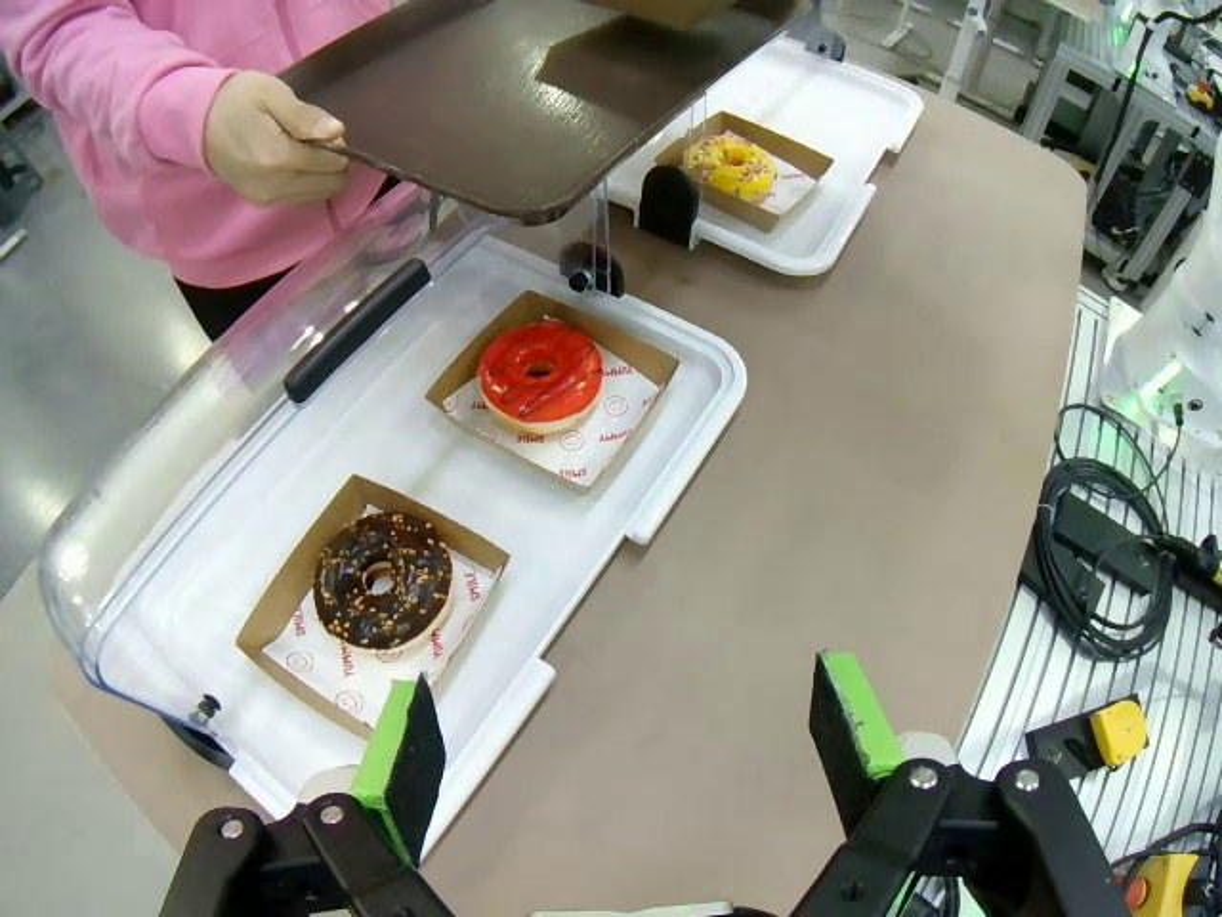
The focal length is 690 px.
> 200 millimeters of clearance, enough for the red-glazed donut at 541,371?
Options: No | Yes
Yes
